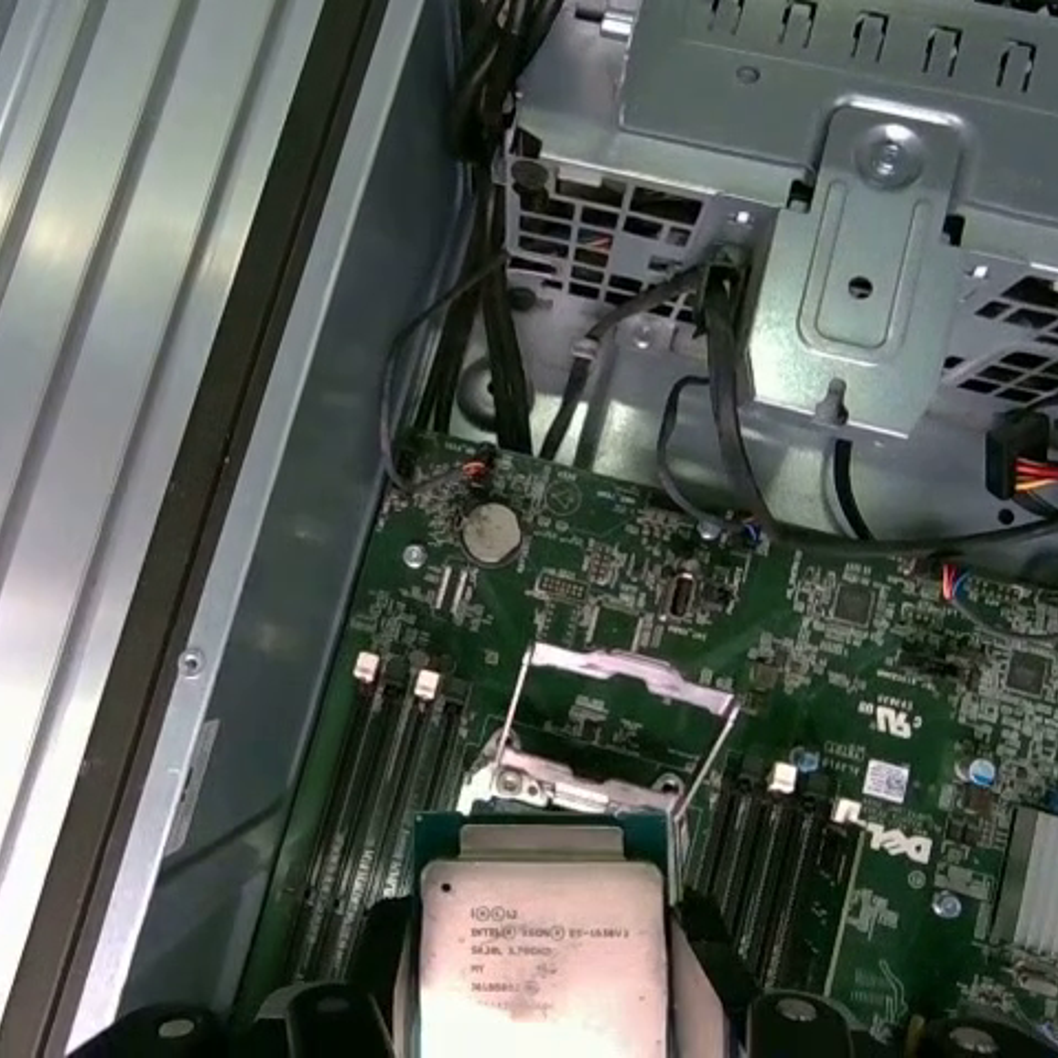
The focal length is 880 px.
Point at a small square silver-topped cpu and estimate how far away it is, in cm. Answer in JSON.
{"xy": [541, 953], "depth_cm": 14.9}
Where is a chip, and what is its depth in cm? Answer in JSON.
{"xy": [854, 605], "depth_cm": 29.0}
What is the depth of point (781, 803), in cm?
28.1
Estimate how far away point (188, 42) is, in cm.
35.0
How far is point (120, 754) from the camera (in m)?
0.15
